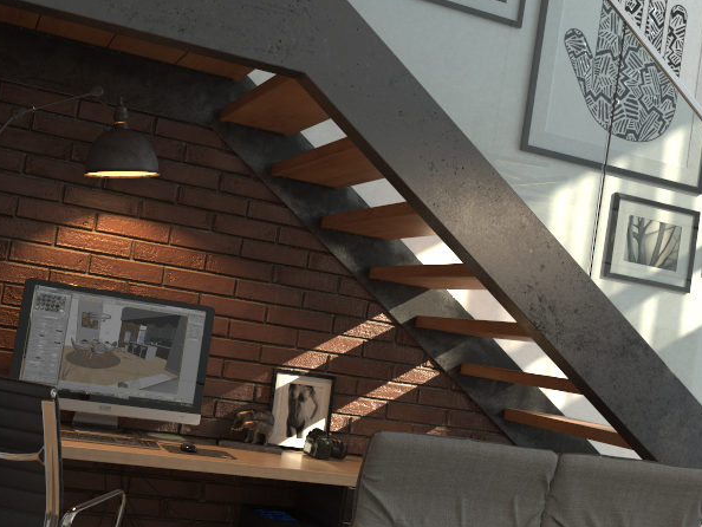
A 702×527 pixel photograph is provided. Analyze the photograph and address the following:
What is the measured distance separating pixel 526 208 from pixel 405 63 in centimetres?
62

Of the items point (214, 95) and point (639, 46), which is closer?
point (639, 46)

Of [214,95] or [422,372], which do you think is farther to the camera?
[422,372]

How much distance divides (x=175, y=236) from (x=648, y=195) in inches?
72.7

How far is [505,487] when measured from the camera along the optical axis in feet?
10.7

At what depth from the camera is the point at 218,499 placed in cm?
427

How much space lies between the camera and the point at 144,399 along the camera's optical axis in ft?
13.1

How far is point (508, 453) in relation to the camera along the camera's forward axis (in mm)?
3220

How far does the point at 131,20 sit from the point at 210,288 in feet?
4.98

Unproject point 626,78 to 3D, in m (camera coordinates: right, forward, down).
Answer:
(0.96, 3.64, -0.65)

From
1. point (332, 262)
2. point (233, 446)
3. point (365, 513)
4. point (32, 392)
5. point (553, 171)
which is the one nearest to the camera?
point (32, 392)

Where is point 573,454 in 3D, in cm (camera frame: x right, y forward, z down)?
(71, 333, 61)

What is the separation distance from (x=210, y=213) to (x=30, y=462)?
5.27ft

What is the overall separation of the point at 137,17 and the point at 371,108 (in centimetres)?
74

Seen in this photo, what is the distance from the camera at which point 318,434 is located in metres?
4.24

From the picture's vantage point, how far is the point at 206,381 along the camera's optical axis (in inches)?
168

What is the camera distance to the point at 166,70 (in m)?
4.22

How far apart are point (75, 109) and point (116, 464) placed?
1.40 m

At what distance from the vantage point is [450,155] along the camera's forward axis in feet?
11.0

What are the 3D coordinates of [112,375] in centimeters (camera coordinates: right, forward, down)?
(-89, 396, 42)

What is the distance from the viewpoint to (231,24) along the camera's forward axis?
3088 millimetres

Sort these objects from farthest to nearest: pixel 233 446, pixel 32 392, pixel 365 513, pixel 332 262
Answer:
1. pixel 332 262
2. pixel 233 446
3. pixel 365 513
4. pixel 32 392
